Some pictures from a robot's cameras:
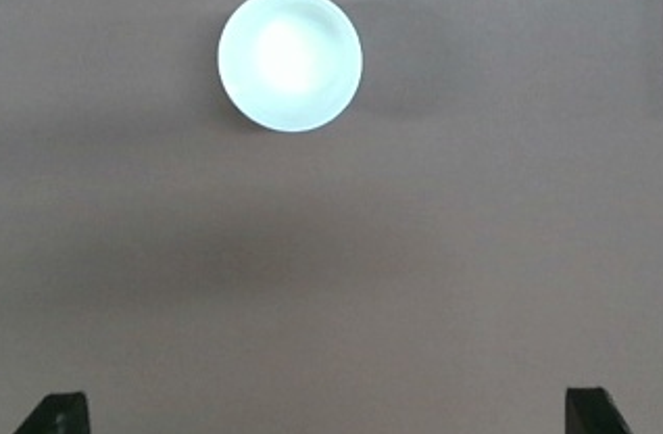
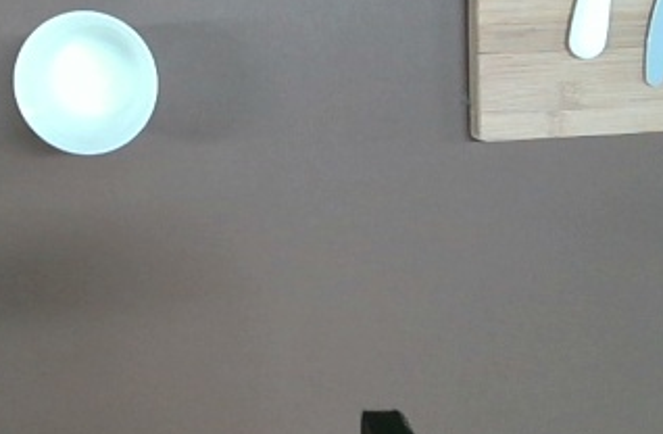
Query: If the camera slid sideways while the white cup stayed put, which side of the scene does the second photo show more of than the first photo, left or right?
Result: Right.
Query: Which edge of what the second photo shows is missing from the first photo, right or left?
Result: Right.
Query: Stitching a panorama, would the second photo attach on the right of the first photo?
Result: Yes.
